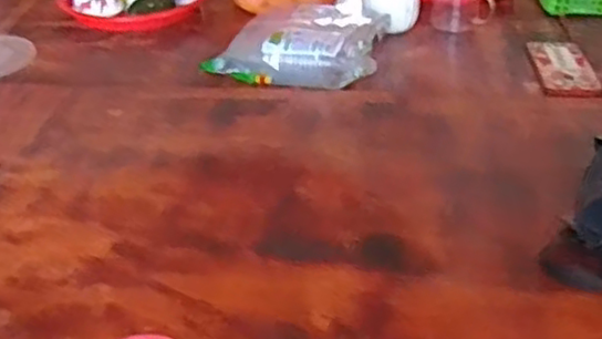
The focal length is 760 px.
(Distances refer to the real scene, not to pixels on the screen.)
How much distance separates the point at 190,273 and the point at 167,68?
0.46m

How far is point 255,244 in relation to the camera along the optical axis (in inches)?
29.40

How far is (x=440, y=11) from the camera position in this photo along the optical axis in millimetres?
1206

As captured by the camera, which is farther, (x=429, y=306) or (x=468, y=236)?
(x=468, y=236)

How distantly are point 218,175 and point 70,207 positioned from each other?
16.1cm

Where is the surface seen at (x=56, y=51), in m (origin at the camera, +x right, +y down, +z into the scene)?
(-0.373, -0.180, 1.160)

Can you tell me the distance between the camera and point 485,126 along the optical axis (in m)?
0.93

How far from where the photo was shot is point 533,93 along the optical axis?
1.00 meters

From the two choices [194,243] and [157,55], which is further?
[157,55]

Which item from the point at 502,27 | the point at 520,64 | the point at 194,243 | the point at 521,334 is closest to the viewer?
the point at 521,334

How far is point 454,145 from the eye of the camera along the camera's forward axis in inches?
34.96

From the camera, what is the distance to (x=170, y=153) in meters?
0.90

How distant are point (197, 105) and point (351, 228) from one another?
1.074 feet

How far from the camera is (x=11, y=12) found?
1323 mm

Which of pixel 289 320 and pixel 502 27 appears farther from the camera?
pixel 502 27

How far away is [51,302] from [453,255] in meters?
0.37

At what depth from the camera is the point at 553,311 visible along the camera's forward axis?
25.85 inches

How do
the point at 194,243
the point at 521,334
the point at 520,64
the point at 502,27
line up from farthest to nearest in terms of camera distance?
the point at 502,27
the point at 520,64
the point at 194,243
the point at 521,334

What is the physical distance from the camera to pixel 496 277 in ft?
2.29

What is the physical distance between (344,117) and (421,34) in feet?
0.99

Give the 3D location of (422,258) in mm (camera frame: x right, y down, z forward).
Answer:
(114, 84, 722)

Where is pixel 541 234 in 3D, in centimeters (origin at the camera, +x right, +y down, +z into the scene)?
(23.4, 6.3, 74.6)

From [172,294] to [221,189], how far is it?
0.17 meters
